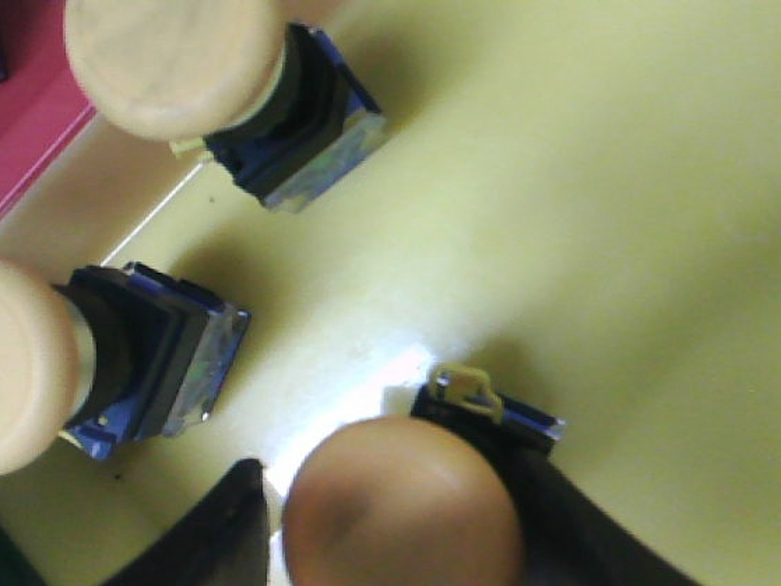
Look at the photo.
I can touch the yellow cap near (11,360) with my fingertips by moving 66mm to the left, 23mm up and 9mm forward.
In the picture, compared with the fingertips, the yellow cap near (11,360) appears higher.
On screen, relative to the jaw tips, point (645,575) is lower.
